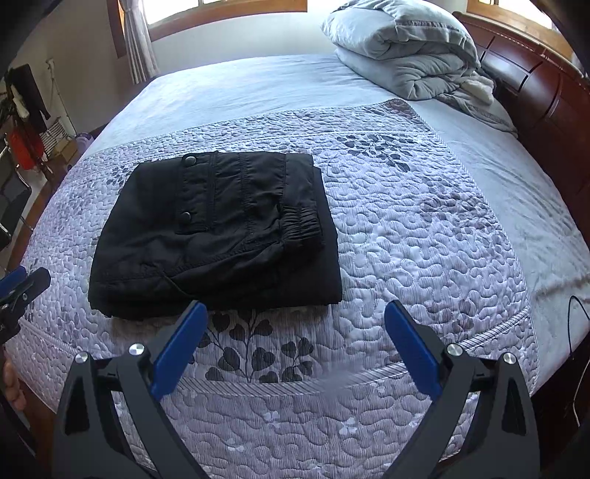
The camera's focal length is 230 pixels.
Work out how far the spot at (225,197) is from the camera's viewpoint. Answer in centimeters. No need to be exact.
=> Somewhere near 26 cm.
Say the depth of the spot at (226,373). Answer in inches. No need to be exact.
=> Maybe 9 in.
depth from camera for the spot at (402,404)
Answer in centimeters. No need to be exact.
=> Around 20 cm.
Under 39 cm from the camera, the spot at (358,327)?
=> yes
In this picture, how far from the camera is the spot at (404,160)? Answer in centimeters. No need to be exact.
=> 42 cm from the camera.
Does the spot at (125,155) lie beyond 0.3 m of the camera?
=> yes
